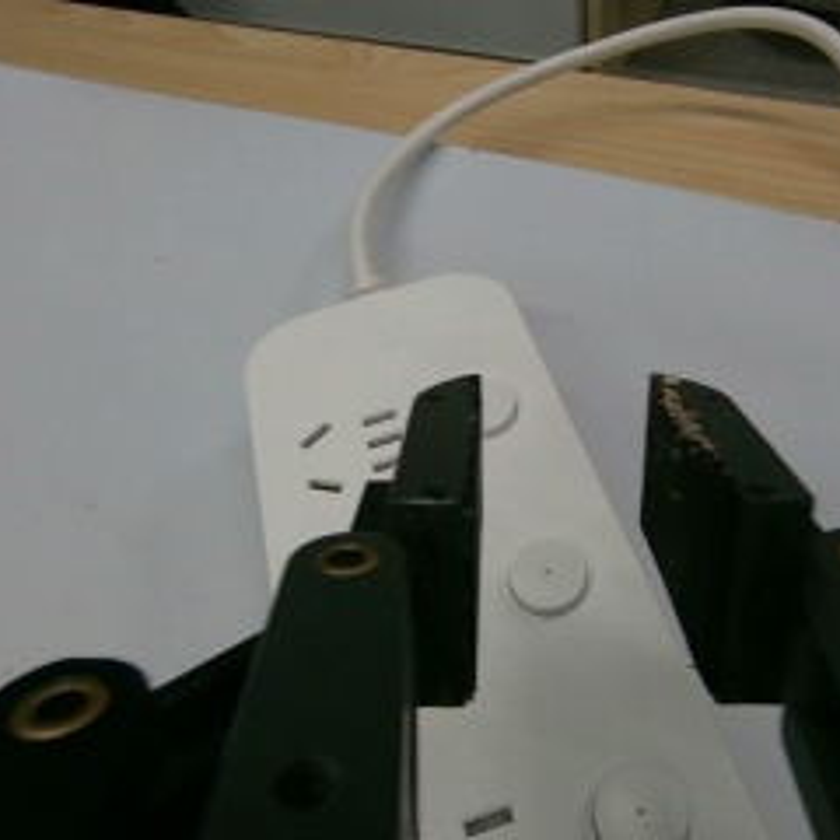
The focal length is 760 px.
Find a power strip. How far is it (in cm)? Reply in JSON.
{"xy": [579, 754], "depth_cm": 11.9}
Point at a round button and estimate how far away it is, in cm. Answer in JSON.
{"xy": [547, 572], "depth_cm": 13.8}
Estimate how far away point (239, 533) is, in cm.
18.8
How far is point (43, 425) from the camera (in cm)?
21.8
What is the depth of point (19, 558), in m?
0.190
